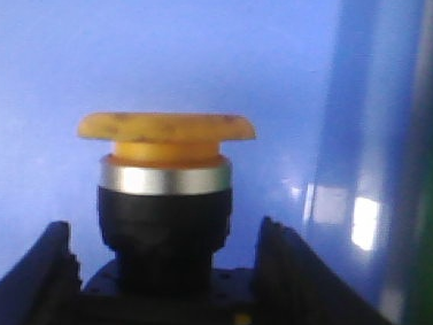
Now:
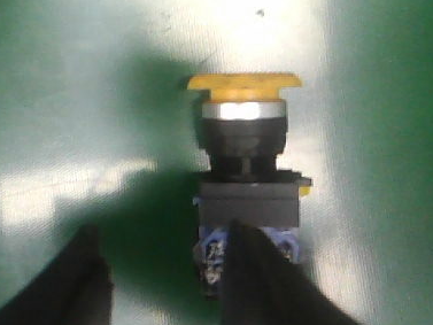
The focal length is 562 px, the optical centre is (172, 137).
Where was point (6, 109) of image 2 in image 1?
out of view
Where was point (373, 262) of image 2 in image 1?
out of view
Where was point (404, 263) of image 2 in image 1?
out of view
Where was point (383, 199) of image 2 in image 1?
out of view
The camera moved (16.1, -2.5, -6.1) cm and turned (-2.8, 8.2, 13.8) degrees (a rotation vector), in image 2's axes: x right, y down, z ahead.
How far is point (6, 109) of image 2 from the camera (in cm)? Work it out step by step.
In image 1: out of view, so can't triangulate
Estimated depth ≈ 21.3 cm
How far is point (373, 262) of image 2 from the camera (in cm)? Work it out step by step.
In image 1: out of view, so can't triangulate
Estimated depth ≈ 21.0 cm
